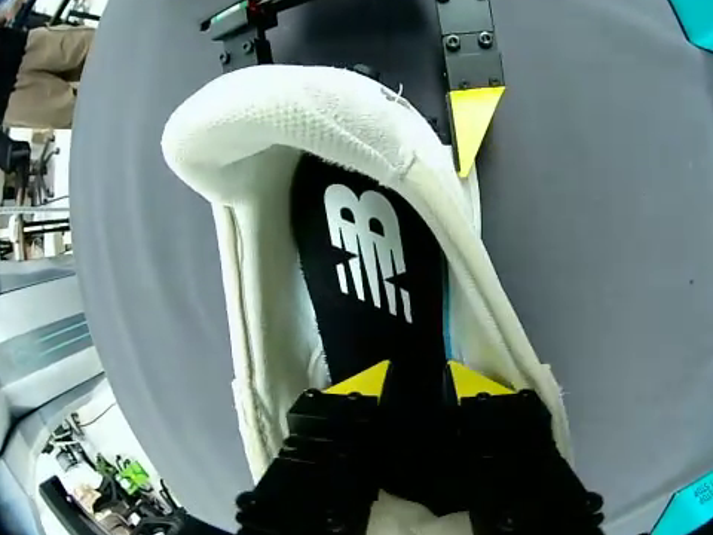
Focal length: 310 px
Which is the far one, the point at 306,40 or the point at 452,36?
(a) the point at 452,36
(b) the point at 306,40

b

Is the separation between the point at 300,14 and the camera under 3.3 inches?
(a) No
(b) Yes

a

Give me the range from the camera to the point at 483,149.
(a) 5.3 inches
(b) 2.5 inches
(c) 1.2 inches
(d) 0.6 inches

a

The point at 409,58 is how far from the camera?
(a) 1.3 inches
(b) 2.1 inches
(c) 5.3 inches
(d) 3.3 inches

c

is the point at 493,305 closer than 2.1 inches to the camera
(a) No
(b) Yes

a

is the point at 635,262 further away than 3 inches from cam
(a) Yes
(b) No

a

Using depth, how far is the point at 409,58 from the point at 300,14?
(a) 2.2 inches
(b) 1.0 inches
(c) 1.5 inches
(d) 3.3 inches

d

